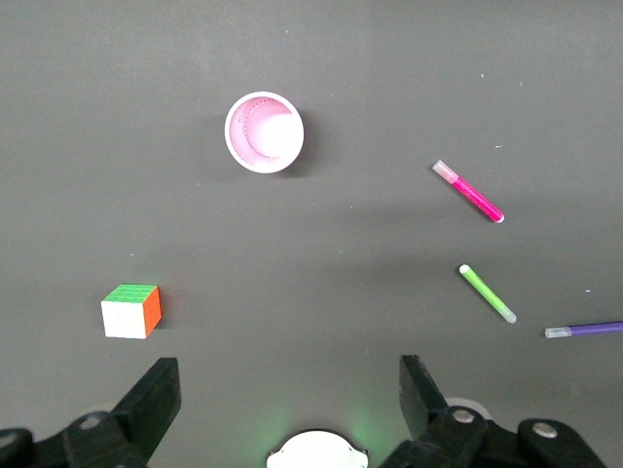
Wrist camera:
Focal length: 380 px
Pixel (244, 412) is how far from the camera?
Depth: 68.0cm.

Camera-to-pixel (44, 57) range?
That's 49.3cm.

Determine whether pixel (237, 401) is positioned farther from the camera than pixel (116, 49). Answer yes or no.
Yes

How much distance separates the camera from the pink cup at (265, 133)?
Somewhere near 51.7cm.

Pixel (24, 426) vs pixel (201, 57): is the first one nearer the camera? Answer yes or no.
No

